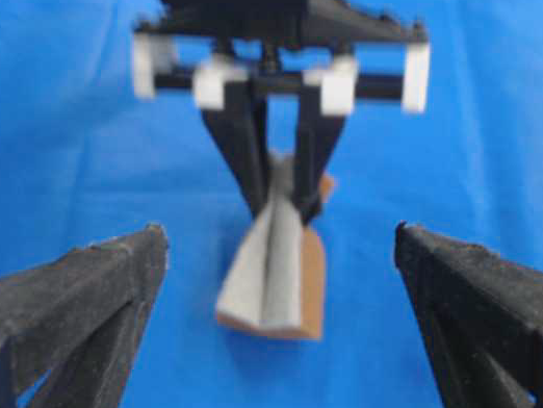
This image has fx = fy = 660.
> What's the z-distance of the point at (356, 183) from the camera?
417 millimeters
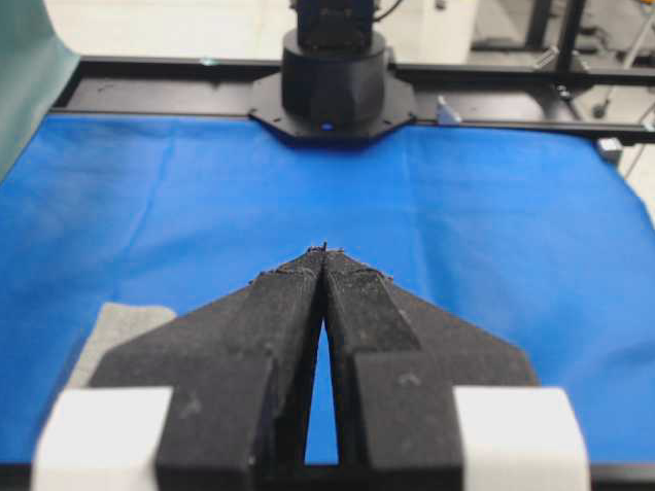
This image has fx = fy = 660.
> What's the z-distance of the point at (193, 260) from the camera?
575 millimeters
